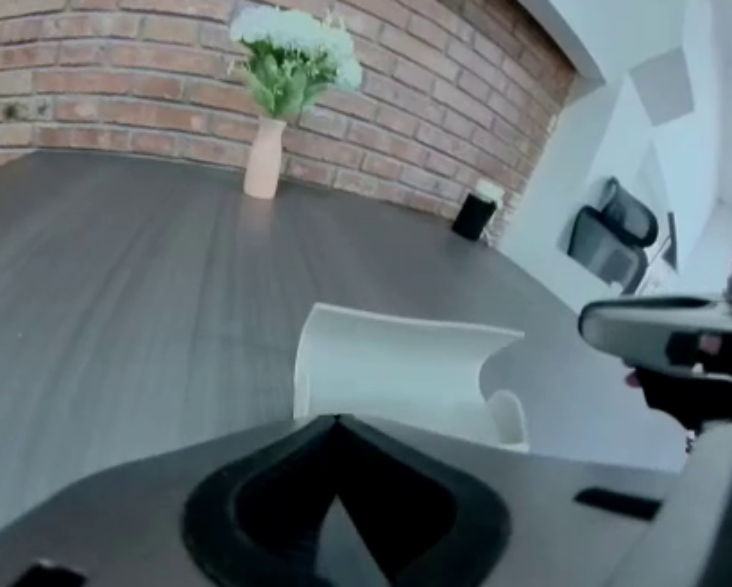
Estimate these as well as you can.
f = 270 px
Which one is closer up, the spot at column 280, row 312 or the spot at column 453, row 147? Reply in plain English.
Of the spot at column 280, row 312 and the spot at column 453, row 147, the one in front from the camera's view is the spot at column 280, row 312.
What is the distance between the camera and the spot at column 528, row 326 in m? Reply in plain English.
The spot at column 528, row 326 is at a depth of 0.390 metres.
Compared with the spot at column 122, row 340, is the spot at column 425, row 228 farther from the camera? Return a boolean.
true
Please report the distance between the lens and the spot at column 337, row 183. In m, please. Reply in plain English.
From the lens, the spot at column 337, row 183 is about 0.642 metres away.
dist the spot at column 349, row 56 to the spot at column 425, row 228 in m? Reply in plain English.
The spot at column 349, row 56 and the spot at column 425, row 228 are 0.409 metres apart.
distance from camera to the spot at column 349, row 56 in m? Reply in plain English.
The estimated depth of the spot at column 349, row 56 from the camera is 0.286 metres.
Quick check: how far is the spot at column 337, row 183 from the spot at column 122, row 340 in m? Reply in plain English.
Going straight from the spot at column 337, row 183 to the spot at column 122, row 340 covers 0.601 metres.
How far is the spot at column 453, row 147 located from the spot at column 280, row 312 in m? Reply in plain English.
The distance of the spot at column 453, row 147 from the spot at column 280, row 312 is about 0.721 metres.
